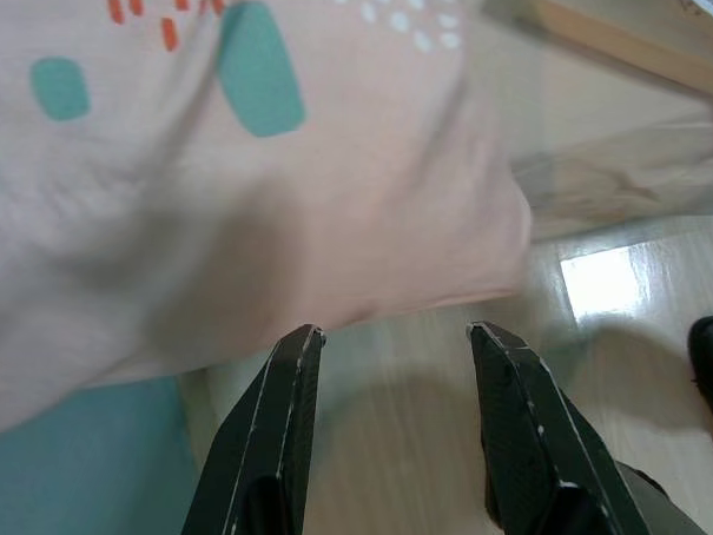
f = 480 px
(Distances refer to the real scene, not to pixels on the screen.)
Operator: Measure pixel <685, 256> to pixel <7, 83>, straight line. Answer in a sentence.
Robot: They're about 71.3 centimetres apart.
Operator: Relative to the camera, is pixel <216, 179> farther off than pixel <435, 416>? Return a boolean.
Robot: False
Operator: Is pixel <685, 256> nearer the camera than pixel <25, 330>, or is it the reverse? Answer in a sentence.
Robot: Pixel <25, 330> is nearer the lens.
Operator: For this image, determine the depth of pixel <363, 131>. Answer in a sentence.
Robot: The depth is 15.7 centimetres.
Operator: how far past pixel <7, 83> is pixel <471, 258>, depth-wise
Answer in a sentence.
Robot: It's 7.1 centimetres deeper.
